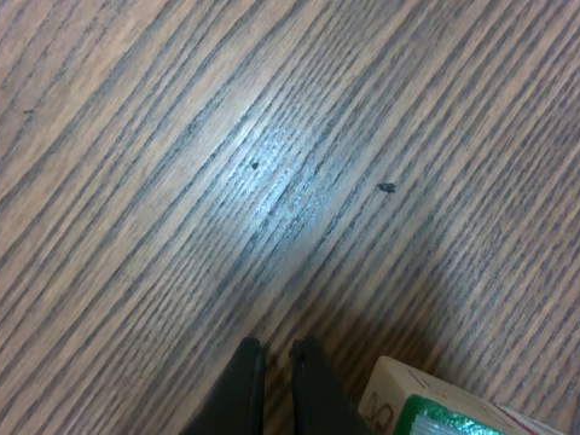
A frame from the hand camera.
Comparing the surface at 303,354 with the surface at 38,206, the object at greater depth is the surface at 38,206.
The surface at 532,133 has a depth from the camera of 11 cm.
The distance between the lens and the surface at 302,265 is 11 cm.
